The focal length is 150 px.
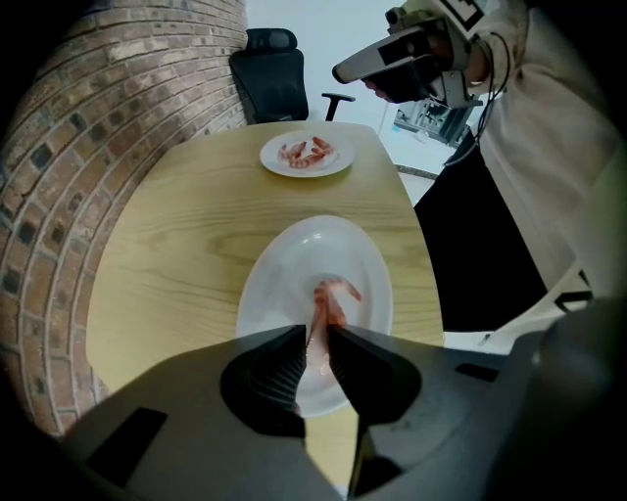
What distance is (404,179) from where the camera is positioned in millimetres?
1362

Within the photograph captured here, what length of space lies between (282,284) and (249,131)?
375 millimetres

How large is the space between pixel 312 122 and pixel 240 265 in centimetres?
36.7

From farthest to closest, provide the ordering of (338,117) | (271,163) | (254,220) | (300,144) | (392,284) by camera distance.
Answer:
(338,117) > (300,144) > (271,163) > (254,220) > (392,284)

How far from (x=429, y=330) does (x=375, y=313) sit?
68mm

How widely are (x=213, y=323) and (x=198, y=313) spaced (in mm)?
21

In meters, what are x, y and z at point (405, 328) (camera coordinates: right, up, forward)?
(0.085, -0.073, 0.119)

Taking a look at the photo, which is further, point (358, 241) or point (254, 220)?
point (254, 220)

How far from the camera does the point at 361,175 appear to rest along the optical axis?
204 millimetres

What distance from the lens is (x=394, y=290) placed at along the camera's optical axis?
5.31 inches

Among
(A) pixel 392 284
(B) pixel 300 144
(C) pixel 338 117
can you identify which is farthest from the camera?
(C) pixel 338 117

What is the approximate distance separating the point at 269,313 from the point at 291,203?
129 mm

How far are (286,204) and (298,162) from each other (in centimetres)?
8.7

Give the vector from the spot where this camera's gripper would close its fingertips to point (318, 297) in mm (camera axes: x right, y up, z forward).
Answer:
(-5, 13, 17)

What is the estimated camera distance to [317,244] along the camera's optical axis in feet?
0.481

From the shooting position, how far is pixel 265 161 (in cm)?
20.2

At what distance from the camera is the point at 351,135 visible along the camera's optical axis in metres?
0.264

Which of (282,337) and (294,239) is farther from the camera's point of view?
(294,239)

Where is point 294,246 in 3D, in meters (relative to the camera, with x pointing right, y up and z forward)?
(-0.021, 0.006, 0.142)

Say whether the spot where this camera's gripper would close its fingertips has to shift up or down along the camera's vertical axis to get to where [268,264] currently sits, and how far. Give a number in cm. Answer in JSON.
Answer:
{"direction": "up", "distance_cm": 4.2}

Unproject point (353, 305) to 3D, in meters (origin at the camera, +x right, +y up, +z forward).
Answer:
(0.034, -0.049, 0.126)

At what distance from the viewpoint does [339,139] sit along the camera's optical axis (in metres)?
0.234

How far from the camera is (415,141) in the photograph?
1.084 metres

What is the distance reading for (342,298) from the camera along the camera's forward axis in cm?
12.8

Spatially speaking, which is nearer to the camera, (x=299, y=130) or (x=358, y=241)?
(x=358, y=241)

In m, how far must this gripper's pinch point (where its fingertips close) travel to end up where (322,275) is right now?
0.041

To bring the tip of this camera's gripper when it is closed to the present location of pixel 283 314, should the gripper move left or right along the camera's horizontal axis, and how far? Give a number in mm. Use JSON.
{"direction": "left", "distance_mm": 36}
